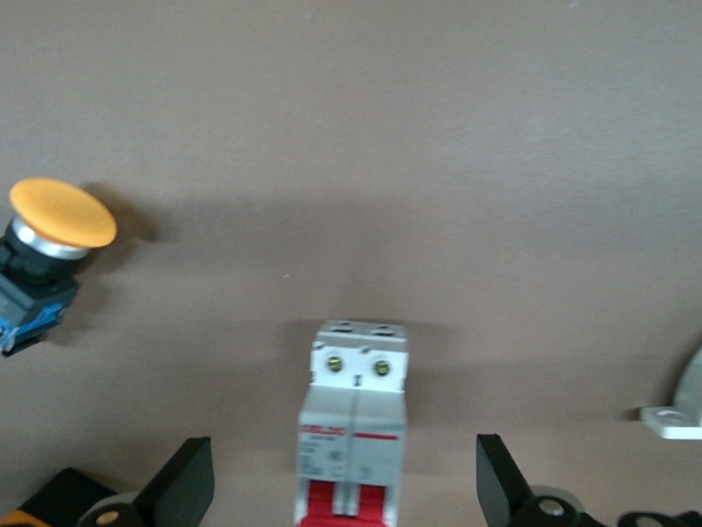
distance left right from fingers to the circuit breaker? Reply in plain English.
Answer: 0.003 m to the right, more or less.
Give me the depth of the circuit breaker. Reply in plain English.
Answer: 0.152 m, roughly.
